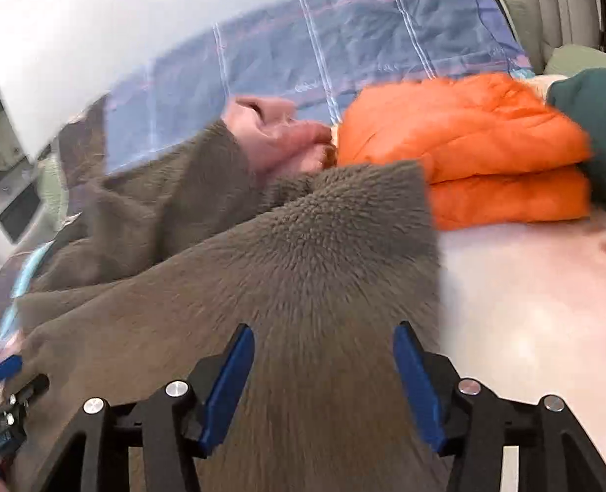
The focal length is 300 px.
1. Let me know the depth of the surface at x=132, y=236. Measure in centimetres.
Approximately 26.1 centimeters.
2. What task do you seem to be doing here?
I seem to be handling or folding clothes and other fabric items.
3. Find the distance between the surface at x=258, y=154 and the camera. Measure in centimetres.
Depth: 28.3 centimeters.
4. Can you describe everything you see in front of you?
A large brown fleecy piece of fabric fills much of my view, with my dark, blue-tipped gripper fingers in front of it. Behind it are a bunched pink fabric, a folded orange puffy item and a blue plaid cloth. A pale surface shows on the right, with part of a dark green item at the edge.
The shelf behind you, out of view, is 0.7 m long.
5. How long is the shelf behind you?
0.7 m
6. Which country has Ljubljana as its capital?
Slovenia
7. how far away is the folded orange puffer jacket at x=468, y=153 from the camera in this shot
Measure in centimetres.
Depth: 18.2 centimeters.
